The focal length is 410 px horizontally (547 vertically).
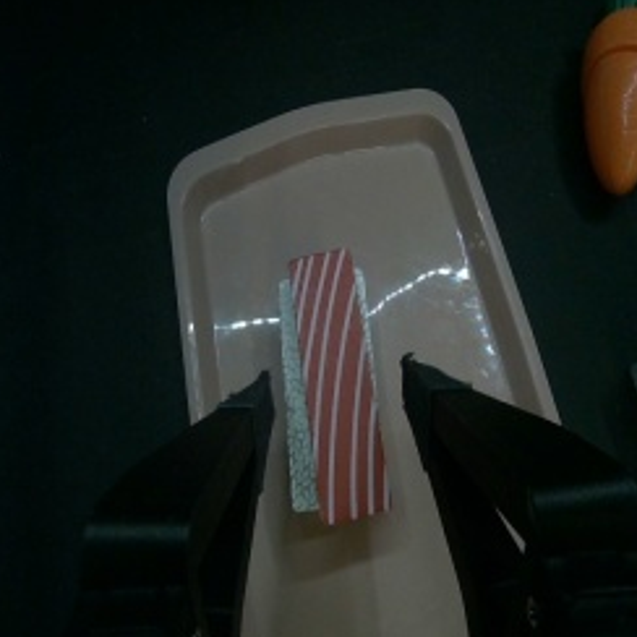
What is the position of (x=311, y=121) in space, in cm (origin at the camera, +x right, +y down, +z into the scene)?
(-0.3, -7.9, 21.8)

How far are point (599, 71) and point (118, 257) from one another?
0.251 m

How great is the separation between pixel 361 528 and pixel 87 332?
0.480ft

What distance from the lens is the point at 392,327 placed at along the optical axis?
19.4 centimetres

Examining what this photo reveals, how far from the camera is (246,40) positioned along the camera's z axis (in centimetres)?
24.4

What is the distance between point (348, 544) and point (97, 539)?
0.119 meters

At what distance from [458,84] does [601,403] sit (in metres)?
0.146

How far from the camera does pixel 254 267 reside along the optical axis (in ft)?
0.672

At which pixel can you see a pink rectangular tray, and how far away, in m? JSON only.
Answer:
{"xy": [231, 220], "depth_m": 0.212}

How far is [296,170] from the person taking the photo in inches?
8.60

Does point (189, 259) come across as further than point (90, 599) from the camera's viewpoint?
Yes

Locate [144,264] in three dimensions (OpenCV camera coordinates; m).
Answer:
(-0.088, -0.020, 0.207)

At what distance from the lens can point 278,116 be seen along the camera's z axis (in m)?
0.229

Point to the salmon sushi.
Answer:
[343, 392]

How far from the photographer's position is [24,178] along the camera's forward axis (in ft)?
0.732

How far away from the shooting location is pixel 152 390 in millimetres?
191

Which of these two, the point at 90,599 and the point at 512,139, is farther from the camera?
the point at 512,139

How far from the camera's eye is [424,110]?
8.53 inches

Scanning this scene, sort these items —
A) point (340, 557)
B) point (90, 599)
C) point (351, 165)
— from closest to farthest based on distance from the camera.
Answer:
point (90, 599)
point (340, 557)
point (351, 165)
